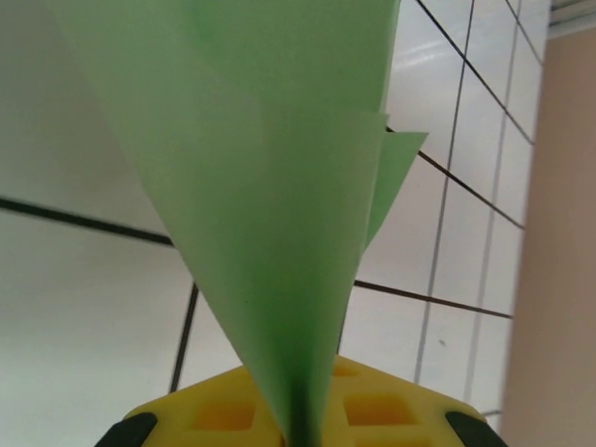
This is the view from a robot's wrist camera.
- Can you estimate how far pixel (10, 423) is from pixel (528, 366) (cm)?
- about 52.9 cm
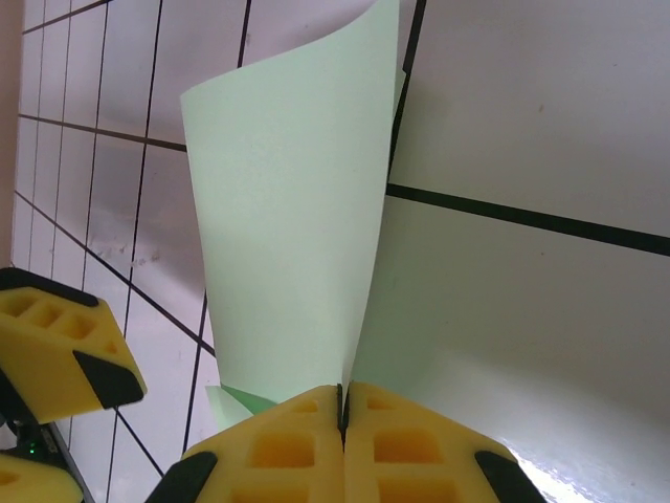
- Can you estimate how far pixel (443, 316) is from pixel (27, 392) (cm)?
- about 15.5 cm
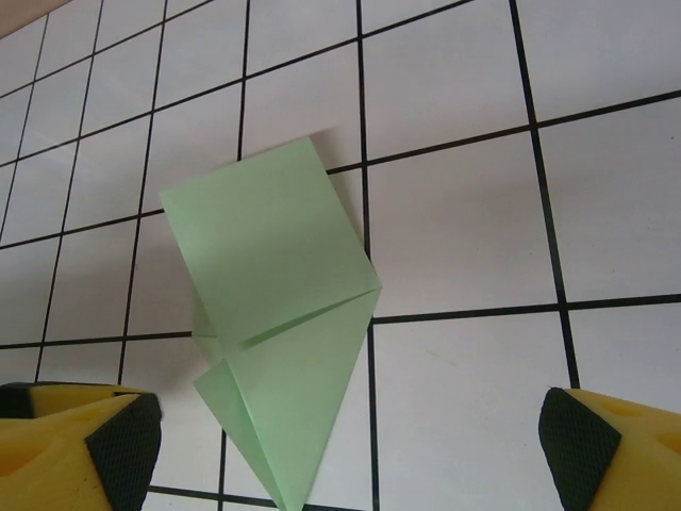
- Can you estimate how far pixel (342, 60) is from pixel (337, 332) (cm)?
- about 19.2 cm
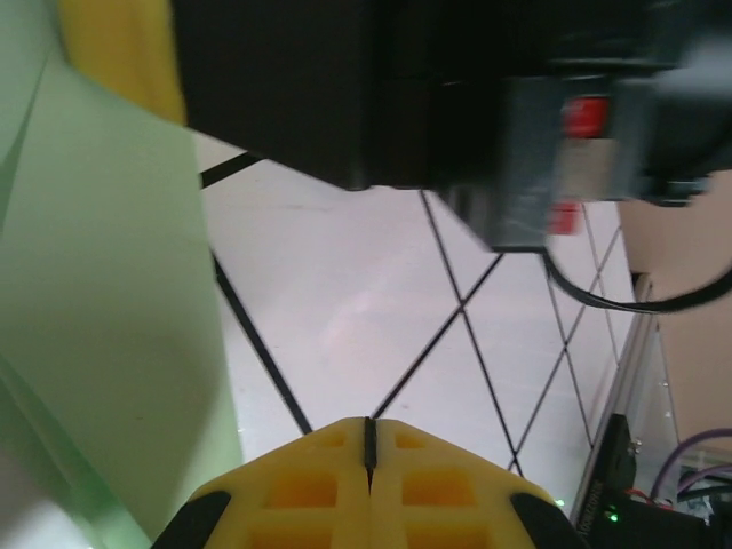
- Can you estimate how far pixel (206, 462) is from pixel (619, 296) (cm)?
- about 41.7 cm
